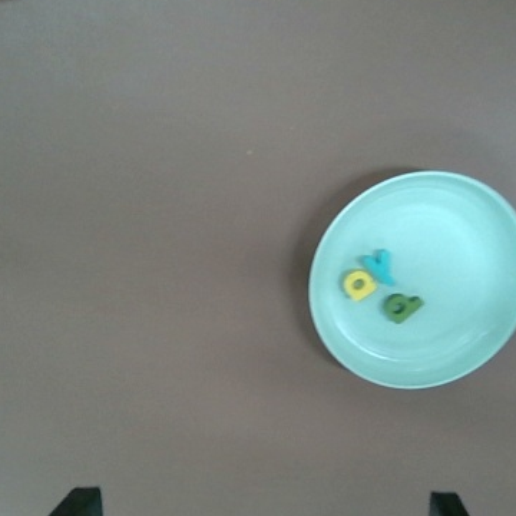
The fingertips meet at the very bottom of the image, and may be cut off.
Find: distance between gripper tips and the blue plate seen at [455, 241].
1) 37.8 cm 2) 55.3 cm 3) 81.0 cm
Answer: 1
